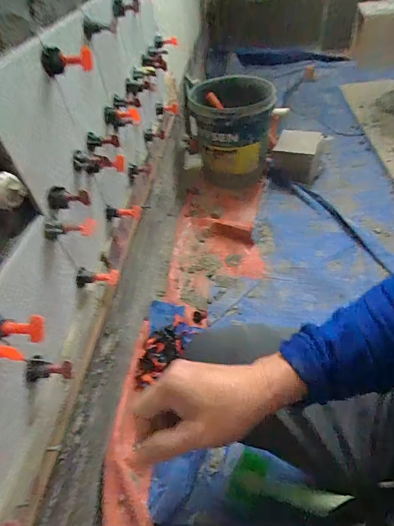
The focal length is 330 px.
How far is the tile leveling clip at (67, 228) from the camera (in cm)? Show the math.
Edges: (43, 231), (95, 227)
Actual size ≈ 6.7 cm
Size in pixels = √((95 - 43)² + (231 - 227)²) = 52 px
Distance from the camera = focal length × actual size / size in pixels = 330 × 6.7 / 52 = 42.5 cm
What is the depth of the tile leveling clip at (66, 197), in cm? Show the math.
Edges: (47, 199), (88, 193)
Actual size ≈ 5.4 cm
Size in pixels = √((88 - 47)² + (199 - 193)²) = 41 px
Distance from the camera = focal length × actual size / size in pixels = 330 × 5.4 / 41 = 43.5 cm
